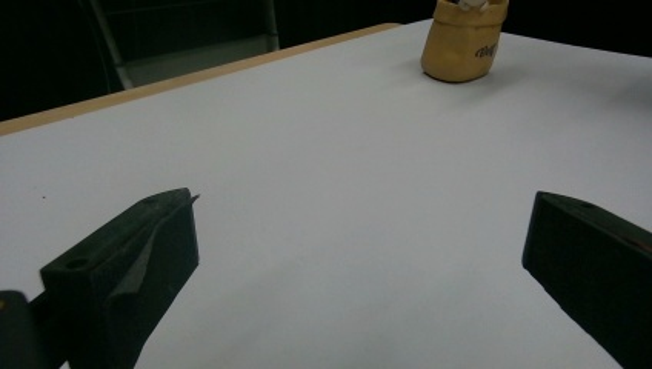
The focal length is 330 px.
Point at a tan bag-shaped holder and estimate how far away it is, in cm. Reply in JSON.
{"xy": [460, 49], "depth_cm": 35.1}
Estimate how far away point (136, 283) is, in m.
0.062
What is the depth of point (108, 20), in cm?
133.3
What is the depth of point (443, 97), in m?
0.349
